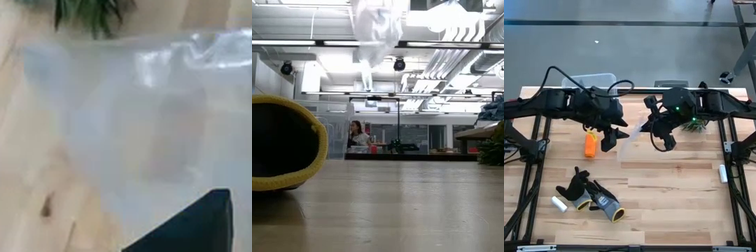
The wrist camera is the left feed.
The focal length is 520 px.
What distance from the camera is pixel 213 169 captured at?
470mm

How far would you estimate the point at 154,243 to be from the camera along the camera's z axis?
78 mm

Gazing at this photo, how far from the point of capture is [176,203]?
45.9 centimetres

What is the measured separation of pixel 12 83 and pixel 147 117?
5.11 inches

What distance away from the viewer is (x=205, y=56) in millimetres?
524

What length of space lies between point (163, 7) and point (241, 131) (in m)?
0.168

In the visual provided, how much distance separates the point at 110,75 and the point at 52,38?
0.072m

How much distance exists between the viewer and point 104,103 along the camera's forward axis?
51.3 centimetres

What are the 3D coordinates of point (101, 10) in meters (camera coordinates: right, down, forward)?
(-0.022, -0.117, 0.551)

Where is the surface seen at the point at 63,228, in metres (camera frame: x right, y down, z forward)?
(-0.048, 0.085, 0.461)

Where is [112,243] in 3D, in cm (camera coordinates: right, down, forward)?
(-0.9, 9.7, 45.0)

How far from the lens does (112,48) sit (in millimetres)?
542

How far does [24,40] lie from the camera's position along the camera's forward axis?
21.85 inches

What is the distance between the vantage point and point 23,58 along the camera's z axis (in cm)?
54.6

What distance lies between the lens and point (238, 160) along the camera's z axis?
47.0cm
